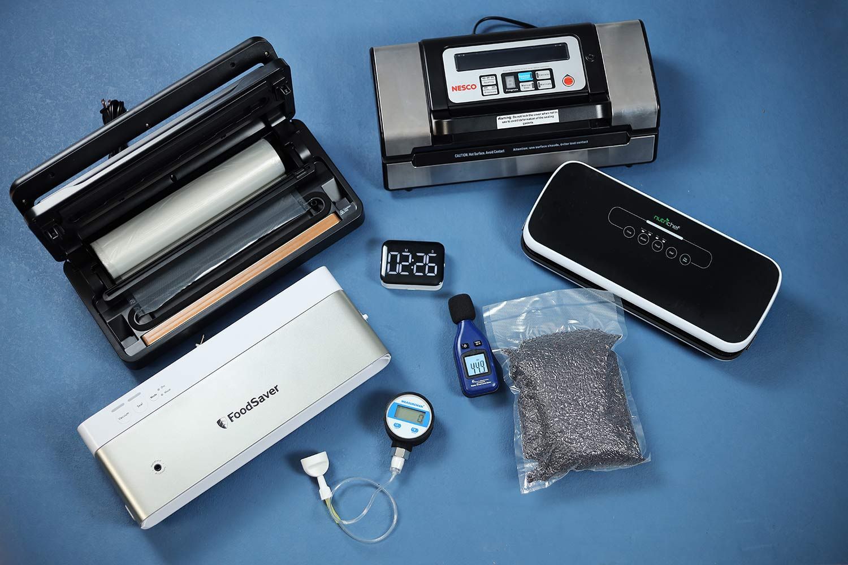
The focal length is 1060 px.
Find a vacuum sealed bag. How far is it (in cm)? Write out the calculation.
Position in the image: (566, 383)
Edge pixels: (546, 292), (585, 468)
Span in pixels = √((585 − 546)² + (468 − 292)²) = 180 px
Real span ≈ 25.2 cm
Depth = focal length × real span / span in pixels = 1060 × 25.2 / 180 = 148.4 cm
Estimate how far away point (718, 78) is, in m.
1.678
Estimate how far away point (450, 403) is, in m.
1.517
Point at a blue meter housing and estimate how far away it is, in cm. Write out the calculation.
Position in the image: (471, 351)
Edge pixels: (458, 294), (481, 395)
Span in pixels = √((481 − 458)² + (395 − 294)²) = 104 px
Real span ≈ 14.7 cm
Depth = focal length × real span / span in pixels = 1060 × 14.7 / 104 = 149.8 cm
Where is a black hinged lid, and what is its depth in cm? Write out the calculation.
Position in the image: (152, 149)
Edge pixels: (27, 220), (281, 60)
Span in pixels = √((281 − 27)² + (220 − 60)²) = 300 px
Real span ≈ 39.1 cm
Depth = focal length × real span / span in pixels = 1060 × 39.1 / 300 = 138.2 cm
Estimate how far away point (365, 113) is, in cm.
164.8
